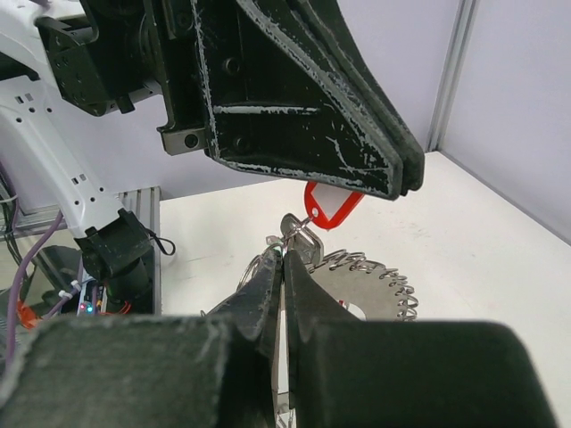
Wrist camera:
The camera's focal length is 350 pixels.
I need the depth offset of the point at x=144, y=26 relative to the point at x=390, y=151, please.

roughly 3.5 in

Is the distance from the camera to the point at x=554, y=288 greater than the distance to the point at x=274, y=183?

no

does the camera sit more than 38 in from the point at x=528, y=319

no

